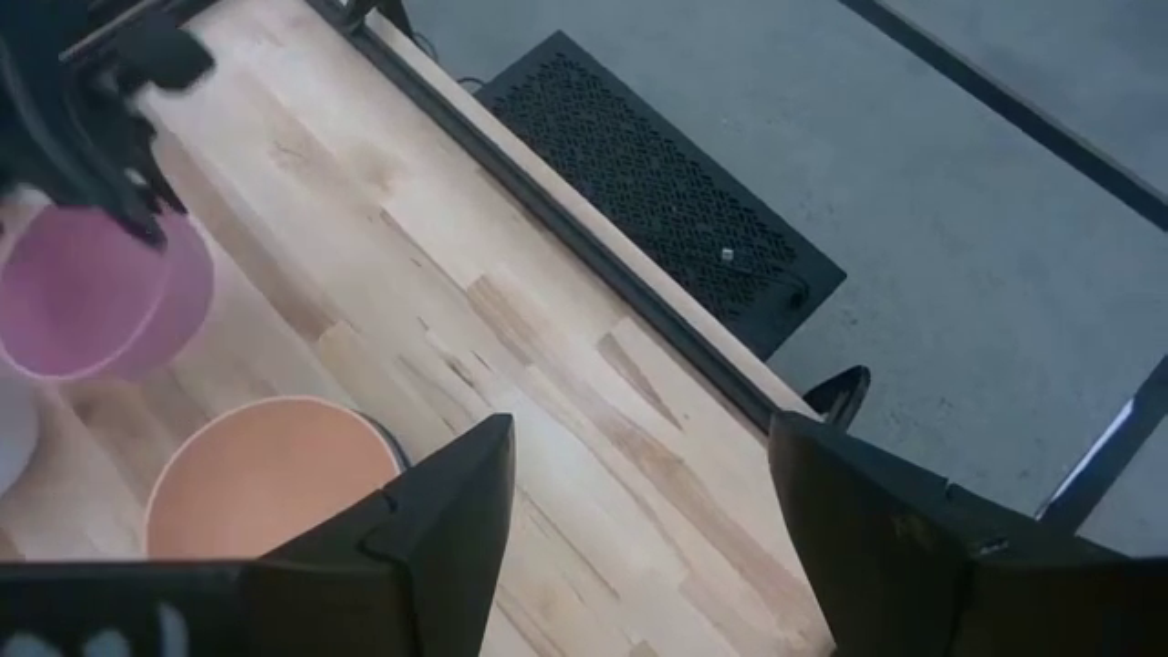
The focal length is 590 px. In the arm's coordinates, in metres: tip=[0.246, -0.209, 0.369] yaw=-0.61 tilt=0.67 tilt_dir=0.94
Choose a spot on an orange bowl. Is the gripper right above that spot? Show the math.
Orange bowl: at (305, 482)
Where the gripper would land: (590, 503)
Offset right in the picture ~ -0.221 m
Offset up in the picture ~ 0.013 m
Picture right, in the arm's axes = (cos(yaw), sin(yaw)) = (cos(-0.61), sin(-0.61)) = (0.820, -0.573)
Picture up, in the arm's axes = (-sin(yaw), cos(yaw)) = (0.573, 0.820)
Move = offset right * picture right + offset up * picture up = -0.221 * (0.820, -0.573) + 0.013 * (0.573, 0.820) = (-0.174, 0.137) m
New position = tip + move = (0.246, -0.209) + (-0.174, 0.137) = (0.072, -0.072) m
Distance to move = sqrt((-0.174)**2 + 0.137**2) = 0.221 m
Lined up (within 0.02 m)? 0.221 >= 0.02, so no
